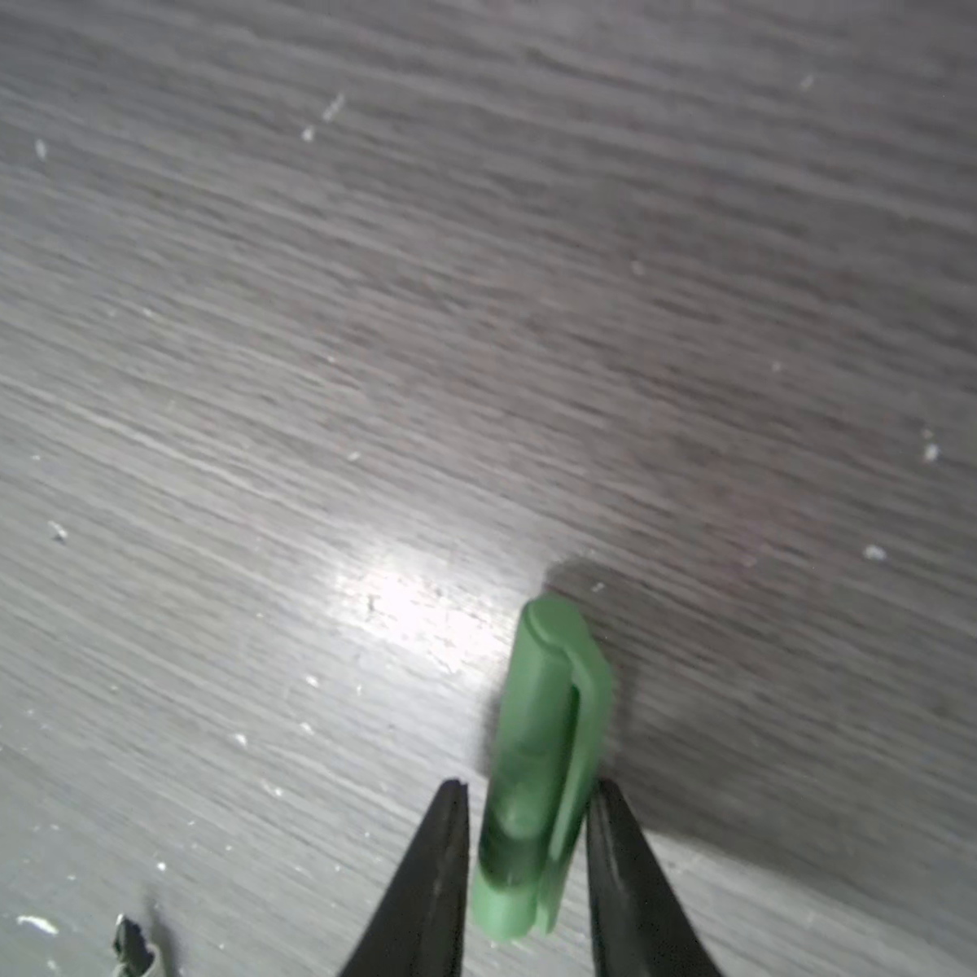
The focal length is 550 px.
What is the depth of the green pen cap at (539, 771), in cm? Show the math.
Real size ≈ 1.6 cm
Opposite edges: (493, 761), (593, 783)
Size in pixels = √((593 - 493)² + (783 - 761)²) = 102 px
Depth = focal length × real size / size in pixels = 550 × 1.6 / 102 = 8.6 cm
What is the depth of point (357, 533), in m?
0.10
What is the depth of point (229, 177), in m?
0.09
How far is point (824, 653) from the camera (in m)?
0.08
